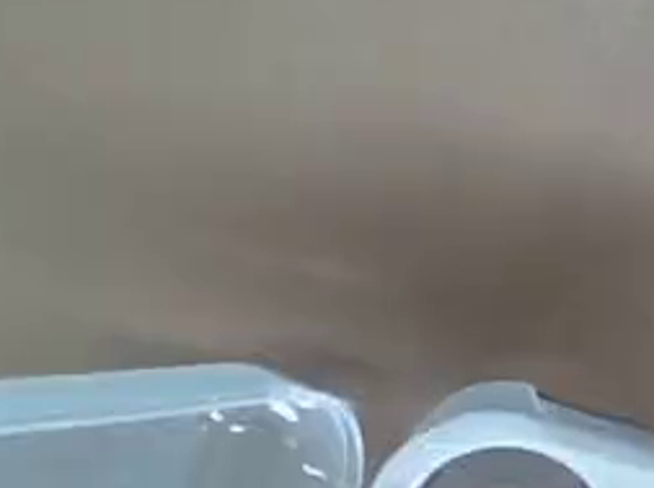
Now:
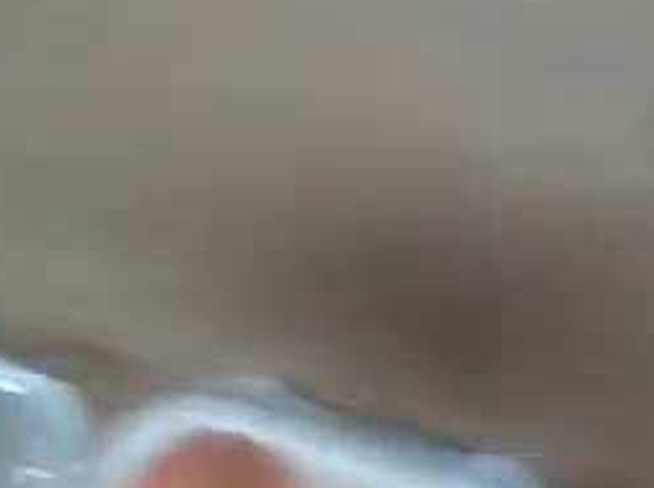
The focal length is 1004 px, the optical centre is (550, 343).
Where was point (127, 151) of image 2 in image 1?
[364, 140]
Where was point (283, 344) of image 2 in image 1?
[534, 347]
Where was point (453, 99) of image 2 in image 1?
out of view
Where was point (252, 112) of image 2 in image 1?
[501, 92]
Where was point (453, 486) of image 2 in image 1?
out of view
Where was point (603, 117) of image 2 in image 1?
out of view
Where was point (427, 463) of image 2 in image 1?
out of view
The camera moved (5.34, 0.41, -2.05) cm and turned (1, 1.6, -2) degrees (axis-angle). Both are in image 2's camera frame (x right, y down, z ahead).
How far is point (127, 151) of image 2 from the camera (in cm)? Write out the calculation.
In image 1: (364, 140)
Lens distortion: small
Corrected for the turn = (364, 140) rotated by (-1, -1.6, 2) degrees = (342, 150)
Disparity in x = 342 - 127 = 215 px
Pixels from centre = 342 - 550 = -208 px
Depth = (focal length * move right - pixels from centre * move ahead) / disparity = (1004 * 5.34 - (-208) * (-2.05)) / 215 = (5361.36 - 426.4) / 215 = 4934.96 / 215 = 23.0 cm
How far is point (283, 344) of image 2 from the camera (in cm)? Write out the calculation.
In image 1: (534, 347)
Lens distortion: small
Corrected for the turn = (534, 347) rotated by (-1, -1.6, 2) degrees = (505, 363)
Disparity in x = 505 - 283 = 222 px
Pixels from centre = 505 - 550 = -45 px
Depth = (focal length * move right - pixels from centre * move ahead) / disparity = (1004 * 5.34 - (-45) * (-2.05)) / 222 = (5361.36 - 92.25) / 222 = 5269.11 / 222 = 23.7 cm
